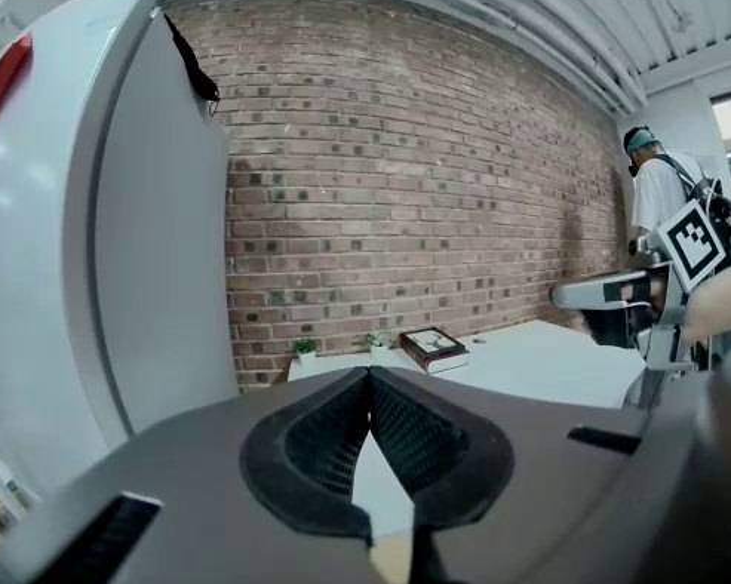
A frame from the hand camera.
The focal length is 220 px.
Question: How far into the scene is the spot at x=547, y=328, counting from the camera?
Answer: 0.904 m

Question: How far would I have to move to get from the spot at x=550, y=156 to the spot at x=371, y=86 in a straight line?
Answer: 1.128 m

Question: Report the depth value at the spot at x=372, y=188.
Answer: 0.745 m

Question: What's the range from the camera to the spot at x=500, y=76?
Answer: 0.788 m

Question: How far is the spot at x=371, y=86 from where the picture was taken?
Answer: 0.664 m

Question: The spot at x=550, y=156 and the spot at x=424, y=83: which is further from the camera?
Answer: the spot at x=550, y=156

